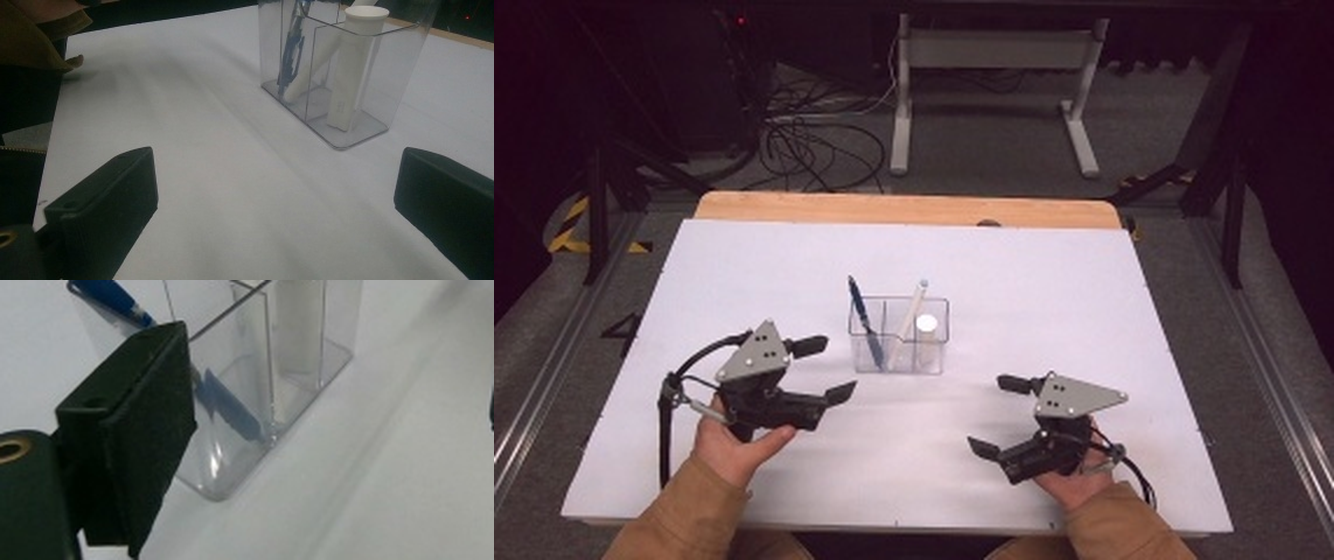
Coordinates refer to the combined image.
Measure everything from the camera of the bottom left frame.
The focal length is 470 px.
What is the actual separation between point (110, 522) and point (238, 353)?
0.103 metres

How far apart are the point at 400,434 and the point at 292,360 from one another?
78 millimetres

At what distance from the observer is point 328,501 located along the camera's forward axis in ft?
0.737

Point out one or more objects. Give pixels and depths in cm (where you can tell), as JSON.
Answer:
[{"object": "short white cylinder", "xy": [298, 295], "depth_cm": 18.8}, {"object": "clear plastic organiser", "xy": [225, 343]}]

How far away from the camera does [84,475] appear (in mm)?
79

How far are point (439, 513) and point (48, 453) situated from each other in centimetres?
18.8

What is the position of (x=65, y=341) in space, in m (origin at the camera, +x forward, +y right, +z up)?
(0.313, -0.115, 0.052)

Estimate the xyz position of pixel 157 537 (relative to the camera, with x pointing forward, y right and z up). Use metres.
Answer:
(0.223, -0.039, -0.052)

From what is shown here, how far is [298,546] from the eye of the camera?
0.697 feet

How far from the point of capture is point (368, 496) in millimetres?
223

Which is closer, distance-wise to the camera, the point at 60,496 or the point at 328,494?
the point at 60,496

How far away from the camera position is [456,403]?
9.98 inches

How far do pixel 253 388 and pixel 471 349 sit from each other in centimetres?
16.5

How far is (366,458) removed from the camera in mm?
237

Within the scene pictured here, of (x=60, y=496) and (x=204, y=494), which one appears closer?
(x=60, y=496)

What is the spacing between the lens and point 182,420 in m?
0.103

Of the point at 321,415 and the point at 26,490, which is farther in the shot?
the point at 321,415

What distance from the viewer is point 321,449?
243mm
